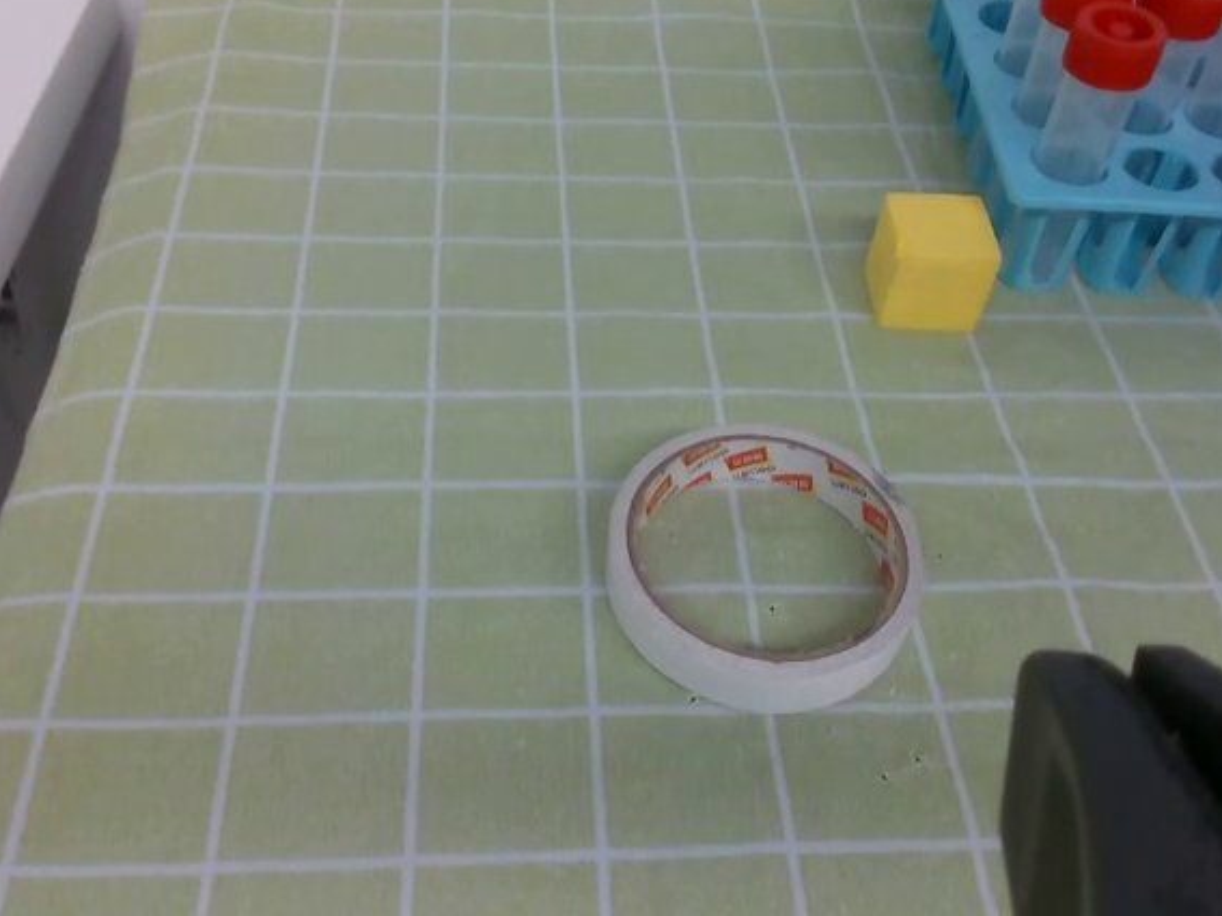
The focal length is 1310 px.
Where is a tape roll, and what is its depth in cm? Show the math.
Pixel: (774, 684)
Endpoints: (608, 570), (923, 570)
Apparent size = 923 − 608 = 315 px
Actual size ≈ 9.4 cm
Distance from the camera = focal length × actual size / apparent size = 1310 × 9.4 / 315 = 39.1 cm
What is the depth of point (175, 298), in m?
0.48
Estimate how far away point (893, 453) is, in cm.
44.9
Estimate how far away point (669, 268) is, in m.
0.51
